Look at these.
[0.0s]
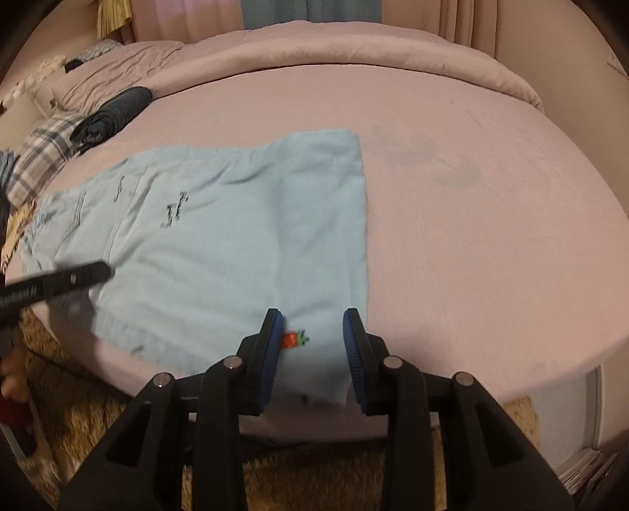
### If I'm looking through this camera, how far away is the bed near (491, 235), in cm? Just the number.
14.7

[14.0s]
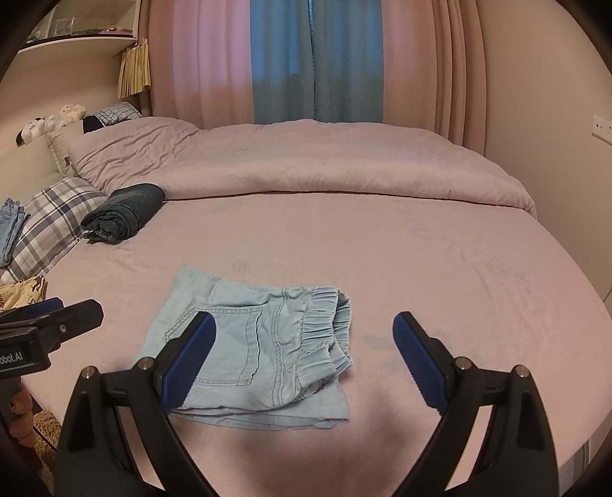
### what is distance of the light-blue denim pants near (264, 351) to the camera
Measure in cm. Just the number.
23.0

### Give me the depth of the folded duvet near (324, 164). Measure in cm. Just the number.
57.1

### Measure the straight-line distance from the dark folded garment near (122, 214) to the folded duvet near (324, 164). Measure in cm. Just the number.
52.7

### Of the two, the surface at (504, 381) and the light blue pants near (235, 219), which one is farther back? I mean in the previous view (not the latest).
light blue pants near (235, 219)

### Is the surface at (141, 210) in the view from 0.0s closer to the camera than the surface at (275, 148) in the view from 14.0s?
yes

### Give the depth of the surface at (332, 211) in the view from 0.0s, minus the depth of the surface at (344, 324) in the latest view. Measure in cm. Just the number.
-9.8

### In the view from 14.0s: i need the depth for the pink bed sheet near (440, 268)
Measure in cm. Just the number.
35.1

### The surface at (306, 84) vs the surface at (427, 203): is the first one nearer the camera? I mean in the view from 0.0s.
no

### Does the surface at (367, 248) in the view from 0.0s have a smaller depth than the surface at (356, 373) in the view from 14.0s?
yes

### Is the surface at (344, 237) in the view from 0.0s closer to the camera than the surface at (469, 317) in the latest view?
yes

